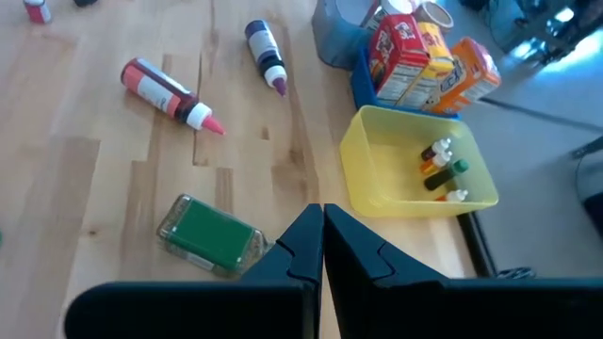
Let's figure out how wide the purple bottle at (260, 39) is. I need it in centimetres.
It measures about 3.2 cm.

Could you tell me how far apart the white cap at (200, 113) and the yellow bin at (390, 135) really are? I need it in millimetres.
I get 254 mm.

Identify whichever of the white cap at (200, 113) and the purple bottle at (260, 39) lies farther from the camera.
That would be the purple bottle.

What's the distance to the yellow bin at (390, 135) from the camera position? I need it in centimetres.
Close to 42.6 cm.

